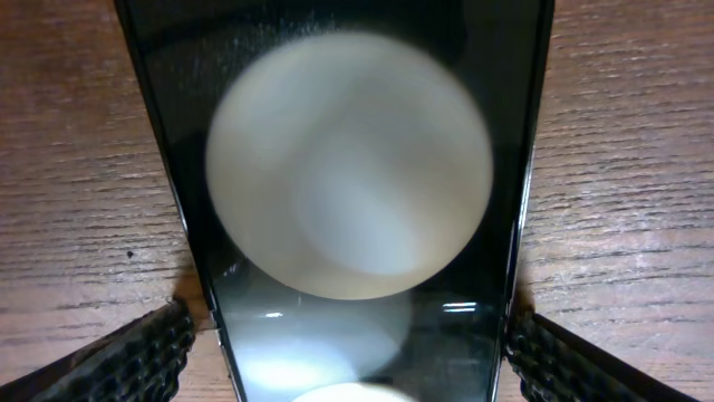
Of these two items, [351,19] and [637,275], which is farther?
[637,275]

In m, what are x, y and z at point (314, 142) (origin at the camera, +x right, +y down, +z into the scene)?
(-0.009, -0.013, 0.077)

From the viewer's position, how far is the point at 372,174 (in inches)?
3.14

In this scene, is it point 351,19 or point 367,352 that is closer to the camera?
point 351,19

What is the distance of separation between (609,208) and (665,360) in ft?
0.184

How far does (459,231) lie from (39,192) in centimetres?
10.3

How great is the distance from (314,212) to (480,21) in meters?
0.051

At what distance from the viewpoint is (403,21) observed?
0.067 metres

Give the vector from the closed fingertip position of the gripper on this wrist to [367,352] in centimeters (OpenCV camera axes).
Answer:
(0.4, 0.7, 0.3)

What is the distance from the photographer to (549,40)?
7.0 centimetres

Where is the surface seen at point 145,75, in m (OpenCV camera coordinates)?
(-0.044, -0.026, 0.074)

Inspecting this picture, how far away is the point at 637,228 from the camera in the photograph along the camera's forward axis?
0.088 meters

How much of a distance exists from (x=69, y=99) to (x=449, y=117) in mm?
82

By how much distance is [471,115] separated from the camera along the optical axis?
75mm

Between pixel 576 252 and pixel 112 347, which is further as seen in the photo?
pixel 576 252

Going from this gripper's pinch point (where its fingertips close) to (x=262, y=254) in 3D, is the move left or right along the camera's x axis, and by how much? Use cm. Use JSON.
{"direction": "left", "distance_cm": 2.2}

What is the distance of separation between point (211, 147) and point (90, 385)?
0.160ft

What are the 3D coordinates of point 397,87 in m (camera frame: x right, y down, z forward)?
(0.008, -0.023, 0.072)

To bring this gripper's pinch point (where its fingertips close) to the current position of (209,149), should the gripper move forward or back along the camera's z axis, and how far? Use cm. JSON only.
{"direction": "back", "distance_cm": 1.7}

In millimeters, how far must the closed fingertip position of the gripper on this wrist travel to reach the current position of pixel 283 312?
19

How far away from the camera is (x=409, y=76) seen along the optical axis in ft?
0.233

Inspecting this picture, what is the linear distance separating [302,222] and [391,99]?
0.034 meters

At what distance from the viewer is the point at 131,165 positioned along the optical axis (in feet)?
0.278

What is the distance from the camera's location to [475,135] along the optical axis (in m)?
0.076

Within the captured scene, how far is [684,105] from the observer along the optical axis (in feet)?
0.250
